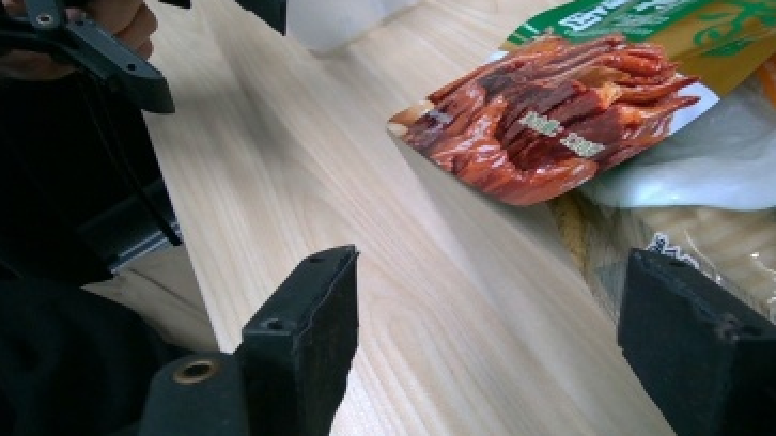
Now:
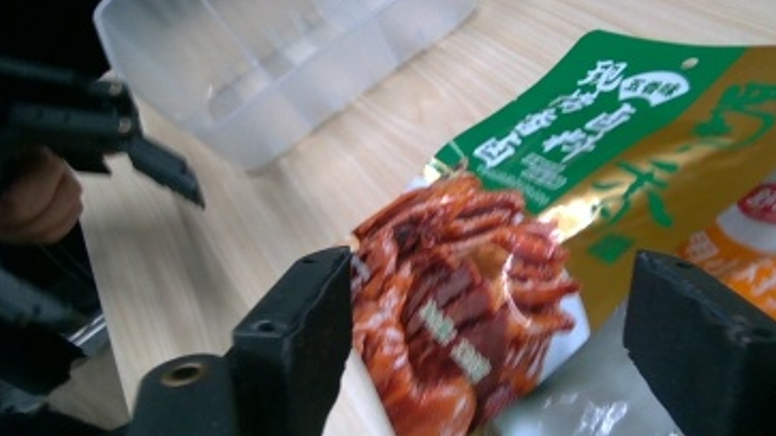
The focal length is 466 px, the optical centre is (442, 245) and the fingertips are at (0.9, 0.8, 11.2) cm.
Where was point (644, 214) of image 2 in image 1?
[758, 29]
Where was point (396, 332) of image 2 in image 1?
[490, 146]
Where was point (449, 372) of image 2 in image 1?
[558, 158]
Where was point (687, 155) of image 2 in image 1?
out of view
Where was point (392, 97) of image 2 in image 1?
out of view
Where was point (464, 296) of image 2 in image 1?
[569, 101]
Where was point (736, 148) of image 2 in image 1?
out of view
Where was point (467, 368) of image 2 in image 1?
[578, 150]
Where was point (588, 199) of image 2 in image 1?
[695, 27]
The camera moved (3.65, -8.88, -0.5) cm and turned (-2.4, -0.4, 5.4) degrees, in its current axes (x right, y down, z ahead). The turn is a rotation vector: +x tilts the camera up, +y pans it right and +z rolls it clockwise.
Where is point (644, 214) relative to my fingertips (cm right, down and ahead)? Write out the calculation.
Match in image 1: (758, 29)
Lens distortion: small
Without the rotation = (758, 29) rotated by (2.4, 0.4, -5.4) degrees = (747, -26)
Disparity in y = -26 - 214 = -240 px
Pixels from centre = -26 - 245 = -271 px
Depth = (focal length * move down - pixels from centre * move ahead) / disparity = (466 * (-8.88) - (-271) * (-0.5)) / (-240) = (-4138.08 - 135.5) / (-240) = -4273.58 / (-240) = 17.8 cm
Right of the camera = (x - centre x) * depth / focal length = (644 - 442) * 17.8 / 466 = 7.7 cm
Down from the camera = (y - centre y) * depth / focal length = (214 - 245) * 17.8 / 466 = -1.2 cm
From the fingertips = (right, down, depth) - fingertips = (7.7, -1.2, 17.8) - (0.9, 0.8, 11.2) = (6.8, -2.0, 6.6) cm
Would closing now pinch that exact spot? no
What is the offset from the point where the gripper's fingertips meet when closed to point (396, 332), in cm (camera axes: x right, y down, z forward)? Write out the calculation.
Match in image 1: (490, 146)
Lens distortion: small
Without the rotation = (490, 146) rotated by (2.4, 0.4, -5.4) degrees = (483, 121)
Disparity in y = 121 - 332 = -211 px
Pixels from centre = 121 - 245 = -124 px
Depth = (focal length * move down - pixels from centre * move ahead) / disparity = (466 * (-8.88) - (-124) * (-0.5)) / (-211) = (-4138.08 - 62) / (-211) = -4200.08 / (-211) = 19.9 cm
Right of the camera = (x - centre x) * depth / focal length = (396 - 442) * 19.9 / 466 = -2.0 cm
Down from the camera = (y - centre y) * depth / focal length = (332 - 245) * 19.9 / 466 = 3.7 cm
From the fingertips = (right, down, depth) - fingertips = (-2.0, 3.7, 19.9) - (0.9, 0.8, 11.2) = (-2.9, 2.9, 8.7) cm
Would closing now pinch that exact spot? no
